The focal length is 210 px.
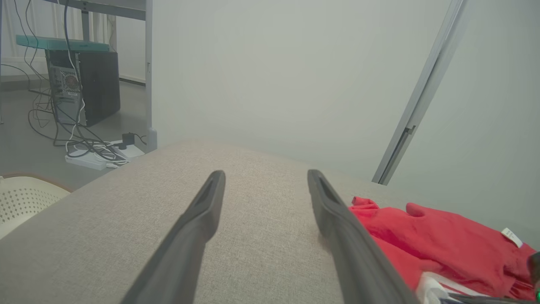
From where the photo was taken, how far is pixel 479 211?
787 millimetres

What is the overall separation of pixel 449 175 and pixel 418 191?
0.121m

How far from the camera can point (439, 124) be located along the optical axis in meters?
0.714

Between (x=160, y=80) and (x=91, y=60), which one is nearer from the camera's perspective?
(x=160, y=80)

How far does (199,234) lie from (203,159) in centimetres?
39.0

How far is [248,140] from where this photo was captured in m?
0.823

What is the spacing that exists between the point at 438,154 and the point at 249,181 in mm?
756

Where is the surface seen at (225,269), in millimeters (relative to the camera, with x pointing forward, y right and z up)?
(225, -48, -118)

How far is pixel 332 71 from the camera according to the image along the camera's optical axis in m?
0.696

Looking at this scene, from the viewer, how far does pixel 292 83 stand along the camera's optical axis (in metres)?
0.724

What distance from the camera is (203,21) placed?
68.5 centimetres

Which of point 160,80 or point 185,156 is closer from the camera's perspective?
point 185,156

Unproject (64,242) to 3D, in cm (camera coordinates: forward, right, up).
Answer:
(22.2, -23.2, -9.1)

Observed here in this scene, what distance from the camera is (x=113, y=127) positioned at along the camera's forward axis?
149.1 cm

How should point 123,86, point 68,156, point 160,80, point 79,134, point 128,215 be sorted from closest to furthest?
1. point 128,215
2. point 160,80
3. point 68,156
4. point 79,134
5. point 123,86

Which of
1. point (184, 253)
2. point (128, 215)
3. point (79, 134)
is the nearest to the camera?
point (184, 253)

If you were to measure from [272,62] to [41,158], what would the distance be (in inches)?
46.98

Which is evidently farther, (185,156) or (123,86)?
(123,86)

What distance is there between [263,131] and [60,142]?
3.926 feet

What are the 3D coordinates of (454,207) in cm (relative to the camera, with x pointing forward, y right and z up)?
(79.7, 73.6, -18.0)

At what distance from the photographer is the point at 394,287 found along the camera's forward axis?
0.052 m

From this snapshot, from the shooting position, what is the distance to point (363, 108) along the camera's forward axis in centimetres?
72.5

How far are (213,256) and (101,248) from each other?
124mm
